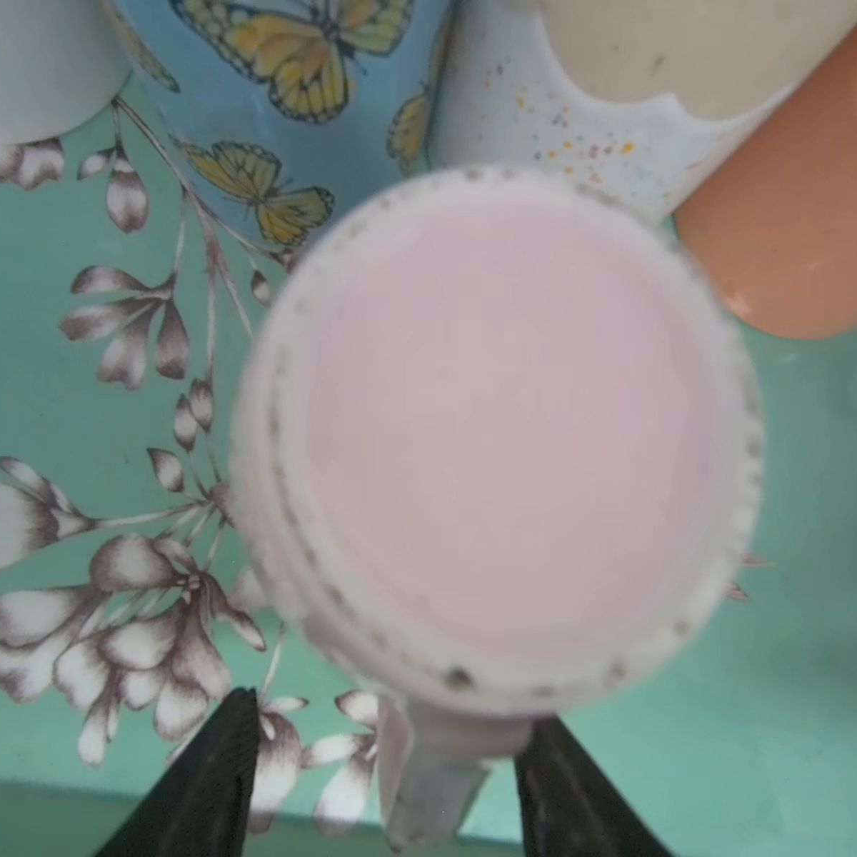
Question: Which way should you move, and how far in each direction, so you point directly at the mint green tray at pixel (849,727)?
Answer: Translate 14.6 cm to the right and 5.7 cm down.

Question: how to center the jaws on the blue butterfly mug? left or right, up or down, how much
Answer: 1.9 cm to the left and 10.2 cm up, roughly.

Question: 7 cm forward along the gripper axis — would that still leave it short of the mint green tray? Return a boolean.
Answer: False

